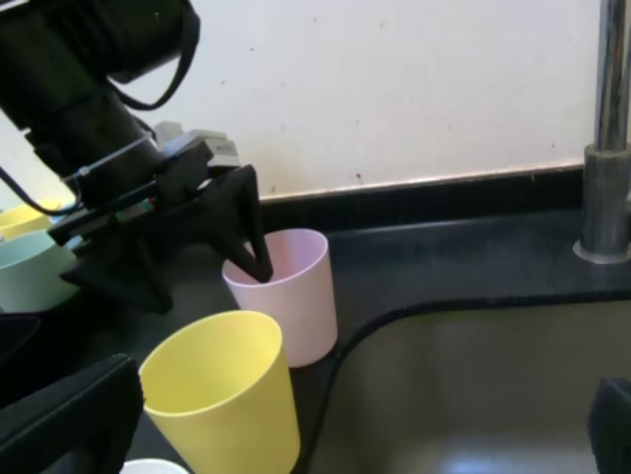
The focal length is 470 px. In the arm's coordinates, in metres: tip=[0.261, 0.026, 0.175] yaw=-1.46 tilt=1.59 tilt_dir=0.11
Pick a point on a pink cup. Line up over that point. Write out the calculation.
Pink cup: at (297, 300)
Going straight down, the gripper lands: below the picture
Error right in the picture ~ -0.071 m
Error up in the picture ~ 0.179 m
Picture right, in the arm's axes = (cos(yaw), sin(yaw)) = (cos(-1.46), sin(-1.46)) = (0.111, -0.994)
Picture up, in the arm's axes = (-sin(yaw), cos(yaw)) = (0.994, 0.111)
Move = error right * picture right + error up * picture up = -0.071 * (0.111, -0.994) + 0.179 * (0.994, 0.111) = (0.170, 0.090) m
Goal = tip + move = (0.261, 0.026) + (0.170, 0.090) = (0.431, 0.116) m
Distance to move = sqrt(0.170**2 + 0.090**2) = 0.192 m
Already lined up (within 0.02 m)? 0.192 >= 0.02, so no
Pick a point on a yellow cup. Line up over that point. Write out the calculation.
Yellow cup: at (214, 372)
Going straight down, the gripper lands: below the picture
Error right in the picture ~ -0.116 m
Error up in the picture ~ 0.131 m
Picture right, in the arm's axes = (cos(yaw), sin(yaw)) = (cos(-1.46), sin(-1.46)) = (0.111, -0.994)
Picture up, in the arm's axes = (-sin(yaw), cos(yaw)) = (0.994, 0.111)
Move = error right * picture right + error up * picture up = -0.116 * (0.111, -0.994) + 0.131 * (0.994, 0.111) = (0.117, 0.130) m
Goal = tip + move = (0.261, 0.026) + (0.117, 0.130) = (0.378, 0.156) m
Distance to move = sqrt(0.117**2 + 0.130**2) = 0.175 m
Already lined up (within 0.02 m)? 0.175 >= 0.02, so no
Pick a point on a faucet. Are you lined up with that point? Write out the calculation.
Faucet: at (620, 193)
Going straight down, the gripper lands: below the picture
Error right in the picture ~ 0.179 m
Error up in the picture ~ 0.269 m
Picture right, in the arm's axes = (cos(yaw), sin(yaw)) = (cos(-1.46), sin(-1.46)) = (0.111, -0.994)
Picture up, in the arm's axes = (-sin(yaw), cos(yaw)) = (0.994, 0.111)
Move = error right * picture right + error up * picture up = 0.179 * (0.111, -0.994) + 0.269 * (0.994, 0.111) = (0.287, -0.148) m
Goal = tip + move = (0.261, 0.026) + (0.287, -0.148) = (0.548, -0.122) m
Distance to move = sqrt(0.287**2 + (-0.148)**2) = 0.323 m
Lined up (within 0.02 m)? 0.323 >= 0.02, so no
